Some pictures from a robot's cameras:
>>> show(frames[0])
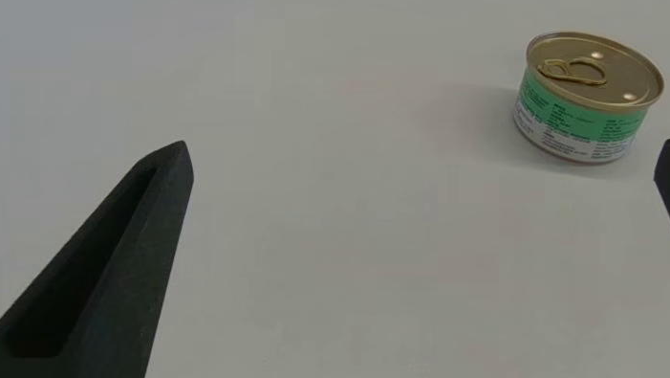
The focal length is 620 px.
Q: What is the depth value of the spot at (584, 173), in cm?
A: 28.6 centimetres
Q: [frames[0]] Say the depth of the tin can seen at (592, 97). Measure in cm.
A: 27.5 centimetres
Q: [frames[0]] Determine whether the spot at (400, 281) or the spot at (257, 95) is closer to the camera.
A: the spot at (400, 281)
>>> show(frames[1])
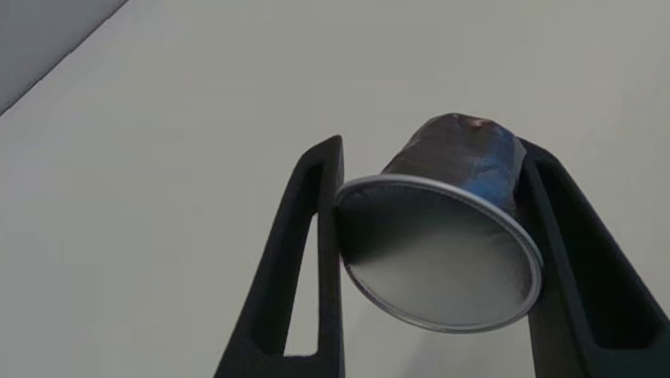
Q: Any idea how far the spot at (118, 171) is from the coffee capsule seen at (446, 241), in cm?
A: 18.0 centimetres
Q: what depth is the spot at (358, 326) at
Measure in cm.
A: 20.3 centimetres
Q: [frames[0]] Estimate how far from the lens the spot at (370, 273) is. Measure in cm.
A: 23.4 centimetres
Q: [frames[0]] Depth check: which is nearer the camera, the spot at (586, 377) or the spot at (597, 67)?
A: the spot at (586, 377)
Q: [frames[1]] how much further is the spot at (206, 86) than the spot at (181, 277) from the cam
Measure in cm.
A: 4.4 centimetres
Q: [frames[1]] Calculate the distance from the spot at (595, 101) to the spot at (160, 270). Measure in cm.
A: 17.6 centimetres
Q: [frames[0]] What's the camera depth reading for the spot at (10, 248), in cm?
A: 23.3 centimetres
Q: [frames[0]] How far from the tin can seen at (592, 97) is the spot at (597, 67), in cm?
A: 2.6 centimetres
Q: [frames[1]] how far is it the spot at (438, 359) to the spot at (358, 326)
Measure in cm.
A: 2.8 centimetres
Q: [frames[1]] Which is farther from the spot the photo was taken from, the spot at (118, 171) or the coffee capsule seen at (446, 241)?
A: the spot at (118, 171)
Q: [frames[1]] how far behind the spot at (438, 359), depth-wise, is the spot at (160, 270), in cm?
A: 3.0 centimetres
